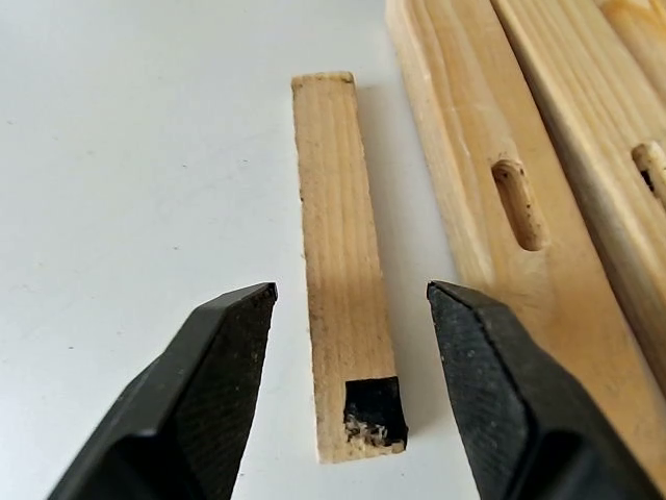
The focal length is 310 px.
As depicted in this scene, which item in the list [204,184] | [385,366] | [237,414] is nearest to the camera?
[237,414]

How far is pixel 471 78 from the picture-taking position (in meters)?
0.13

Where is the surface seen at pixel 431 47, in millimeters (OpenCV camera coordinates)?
(38, -95, 134)

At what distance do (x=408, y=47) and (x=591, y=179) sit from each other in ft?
0.32

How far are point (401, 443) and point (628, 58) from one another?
0.588 feet

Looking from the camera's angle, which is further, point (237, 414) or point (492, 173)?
point (492, 173)

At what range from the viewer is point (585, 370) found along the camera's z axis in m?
0.09

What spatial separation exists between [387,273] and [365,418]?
0.06m

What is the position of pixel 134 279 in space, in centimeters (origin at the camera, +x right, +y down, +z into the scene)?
(-8.2, 0.4, 12.6)

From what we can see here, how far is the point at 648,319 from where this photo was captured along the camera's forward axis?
107 millimetres

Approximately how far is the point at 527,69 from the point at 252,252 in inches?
5.54

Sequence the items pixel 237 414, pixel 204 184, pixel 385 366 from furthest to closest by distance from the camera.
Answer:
1. pixel 204 184
2. pixel 385 366
3. pixel 237 414

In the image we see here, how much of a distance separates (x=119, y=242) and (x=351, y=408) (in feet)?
0.37

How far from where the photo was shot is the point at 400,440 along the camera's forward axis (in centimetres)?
9.3

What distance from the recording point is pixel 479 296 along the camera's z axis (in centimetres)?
7.9

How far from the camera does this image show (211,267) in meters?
0.13

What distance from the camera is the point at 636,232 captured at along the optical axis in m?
0.11

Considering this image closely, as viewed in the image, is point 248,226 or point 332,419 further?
point 248,226

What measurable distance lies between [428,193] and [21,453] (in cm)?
18.2

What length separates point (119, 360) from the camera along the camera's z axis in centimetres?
11.7

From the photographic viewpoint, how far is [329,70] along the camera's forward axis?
6.25 inches

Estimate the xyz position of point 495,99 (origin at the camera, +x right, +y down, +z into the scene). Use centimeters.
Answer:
(6.2, -6.8, 12.6)
